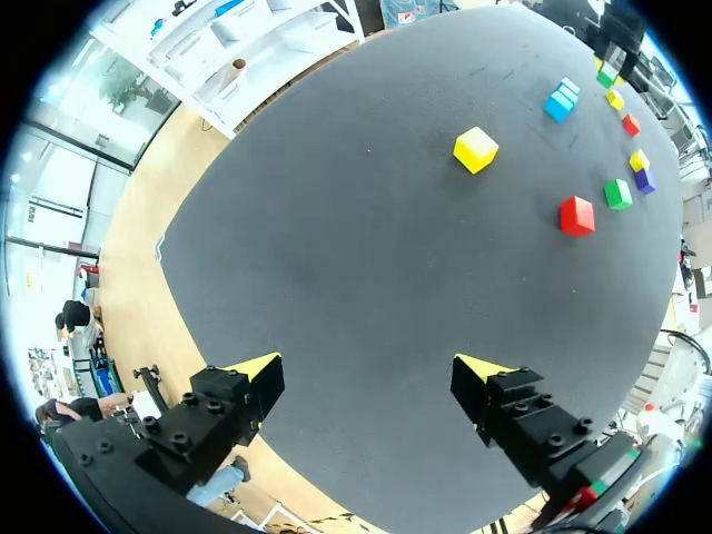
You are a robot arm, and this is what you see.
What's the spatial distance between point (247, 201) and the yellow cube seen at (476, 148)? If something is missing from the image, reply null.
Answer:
Around 25 cm
